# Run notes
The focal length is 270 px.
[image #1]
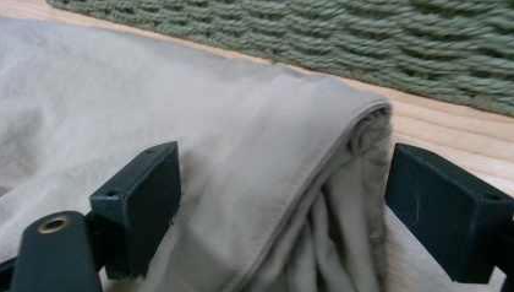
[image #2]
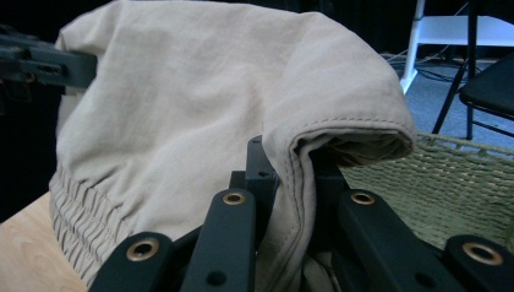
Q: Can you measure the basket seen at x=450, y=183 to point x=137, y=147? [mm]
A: approx. 359 millimeters
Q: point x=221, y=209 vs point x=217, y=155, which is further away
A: point x=217, y=155
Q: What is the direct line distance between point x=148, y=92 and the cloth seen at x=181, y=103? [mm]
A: approx. 22 millimeters
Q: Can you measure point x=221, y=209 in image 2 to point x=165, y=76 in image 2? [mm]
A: approx. 97 millimeters
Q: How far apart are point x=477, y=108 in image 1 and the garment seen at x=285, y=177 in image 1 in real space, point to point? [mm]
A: approx. 109 millimeters
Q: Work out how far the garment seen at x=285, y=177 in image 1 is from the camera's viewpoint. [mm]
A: approx. 80 millimeters
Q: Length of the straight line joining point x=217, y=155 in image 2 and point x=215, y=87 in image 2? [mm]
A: approx. 38 millimeters
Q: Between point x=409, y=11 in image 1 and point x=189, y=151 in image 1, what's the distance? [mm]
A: approx. 105 millimeters
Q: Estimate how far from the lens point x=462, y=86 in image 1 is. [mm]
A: approx. 119 millimeters
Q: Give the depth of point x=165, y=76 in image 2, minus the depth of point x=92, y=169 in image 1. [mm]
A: 29 millimeters
